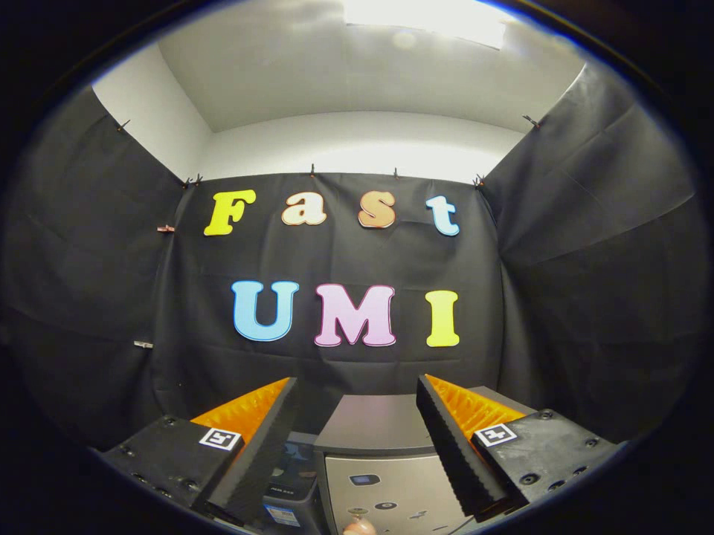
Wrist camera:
Operator: Estimate how far from the lens point (x=388, y=221) is. In inches, please. Tell me briefly.
Robot: The range from the camera to point (x=388, y=221) is 48.7 in.
Operator: From the camera's viewpoint, is point (x=549, y=266) closer in than point (x=312, y=322)? True or false?
Robot: true
Operator: What's the camera's distance to point (x=470, y=273)? In inches, please. Tell me briefly.
Robot: The camera sees point (x=470, y=273) at a depth of 43.6 in.
Operator: Distance between point (x=312, y=322) and point (x=515, y=122) please
In inches, please. Tell me briefly.
Robot: The distance separating point (x=312, y=322) and point (x=515, y=122) is roughly 109.0 in.
Operator: Point (x=532, y=140) or point (x=477, y=148): which one is farther away from the camera? Tell me briefly.
Robot: Of point (x=532, y=140) and point (x=477, y=148), the camera is farther from point (x=477, y=148).
Operator: Along the viewing direction, how far away is point (x=515, y=122)? In inches, please. Tell me briefly.
Robot: From where the picture was taken, point (x=515, y=122) is about 64.5 in away.
